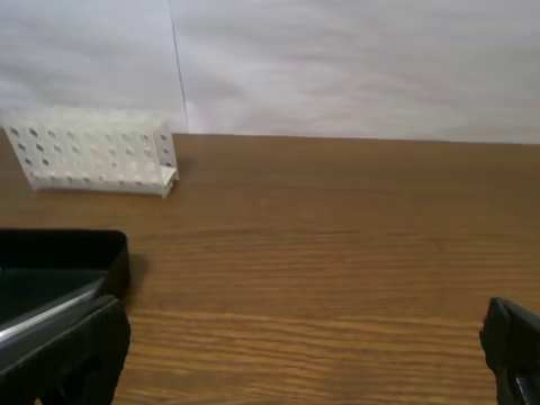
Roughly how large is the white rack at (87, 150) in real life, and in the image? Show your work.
True size ≈ 19.5 cm
Opposite edges: (12, 146), (174, 154)
Size in pixels = √((174 − 12)² + (154 − 146)²) = 162 px
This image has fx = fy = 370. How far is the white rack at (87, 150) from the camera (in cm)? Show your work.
Depth = focal length × true size / size in pixels = 370 × 19.5 / 162 = 44.5 cm
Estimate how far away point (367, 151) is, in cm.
59.9
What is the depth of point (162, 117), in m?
0.447
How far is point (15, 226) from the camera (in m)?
0.413
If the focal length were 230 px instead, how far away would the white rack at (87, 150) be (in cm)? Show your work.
Depth = focal length × true size / size in pixels = 230 × 19.5 / 162 = 27.7 cm
